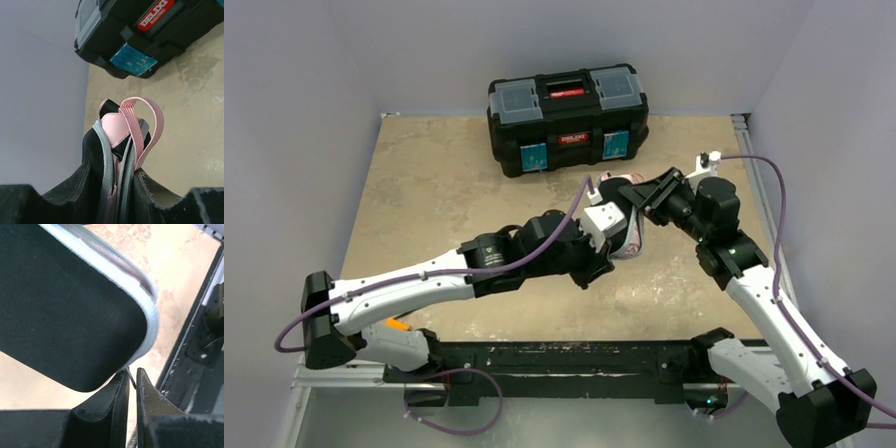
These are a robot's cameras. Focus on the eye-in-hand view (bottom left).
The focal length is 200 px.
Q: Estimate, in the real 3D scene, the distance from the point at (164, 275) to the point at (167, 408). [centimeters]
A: 42.7 cm
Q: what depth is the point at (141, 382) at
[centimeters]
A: 10.6 cm
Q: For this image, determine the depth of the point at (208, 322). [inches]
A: 15.6 in
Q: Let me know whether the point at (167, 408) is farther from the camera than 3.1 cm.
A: yes
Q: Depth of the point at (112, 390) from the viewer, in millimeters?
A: 97 mm
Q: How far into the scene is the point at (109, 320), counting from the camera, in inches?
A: 4.9 in
